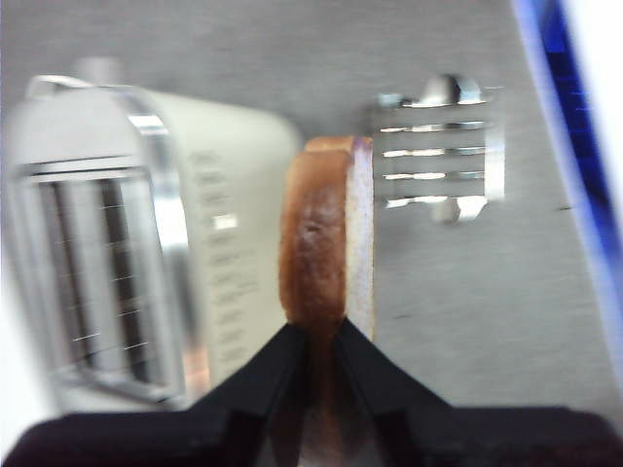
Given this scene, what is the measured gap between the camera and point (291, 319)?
0.371ft

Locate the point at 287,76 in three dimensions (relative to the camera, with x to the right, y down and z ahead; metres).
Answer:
(-0.029, -0.145, 0.407)

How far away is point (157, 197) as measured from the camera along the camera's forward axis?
257 mm

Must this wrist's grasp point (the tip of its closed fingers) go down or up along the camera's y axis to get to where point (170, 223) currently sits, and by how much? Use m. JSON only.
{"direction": "up", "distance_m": 0.033}

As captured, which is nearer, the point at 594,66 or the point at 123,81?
the point at 594,66

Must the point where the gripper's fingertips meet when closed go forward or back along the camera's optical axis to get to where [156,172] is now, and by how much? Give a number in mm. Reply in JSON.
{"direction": "forward", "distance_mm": 122}

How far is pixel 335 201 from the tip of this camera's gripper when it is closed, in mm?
42

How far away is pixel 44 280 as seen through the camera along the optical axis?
32.8 cm

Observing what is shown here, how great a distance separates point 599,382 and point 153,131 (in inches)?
13.88

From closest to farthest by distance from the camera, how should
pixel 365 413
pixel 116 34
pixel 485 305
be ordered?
pixel 365 413 < pixel 485 305 < pixel 116 34

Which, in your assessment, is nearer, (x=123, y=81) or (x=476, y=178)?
(x=476, y=178)

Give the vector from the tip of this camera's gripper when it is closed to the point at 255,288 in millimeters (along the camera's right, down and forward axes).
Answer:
(-46, 13, 191)

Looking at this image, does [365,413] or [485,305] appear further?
[485,305]

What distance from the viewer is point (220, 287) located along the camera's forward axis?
0.29m

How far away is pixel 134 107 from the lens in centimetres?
25.4

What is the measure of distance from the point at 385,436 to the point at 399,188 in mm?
322

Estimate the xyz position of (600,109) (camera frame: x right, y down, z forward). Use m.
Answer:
(0.192, -0.085, 0.303)

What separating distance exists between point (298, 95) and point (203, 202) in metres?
0.18

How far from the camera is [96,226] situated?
29.2 centimetres

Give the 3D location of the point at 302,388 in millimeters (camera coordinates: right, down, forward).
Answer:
(-4, 37, 107)

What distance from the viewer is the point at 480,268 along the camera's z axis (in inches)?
13.88

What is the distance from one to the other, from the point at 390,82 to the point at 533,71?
4.15 inches

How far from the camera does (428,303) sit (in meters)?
0.38

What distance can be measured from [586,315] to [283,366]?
307 millimetres

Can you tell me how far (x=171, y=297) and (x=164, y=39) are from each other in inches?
12.79

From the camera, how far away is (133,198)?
10.39 inches

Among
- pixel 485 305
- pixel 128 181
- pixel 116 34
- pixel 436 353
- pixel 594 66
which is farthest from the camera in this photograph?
pixel 116 34
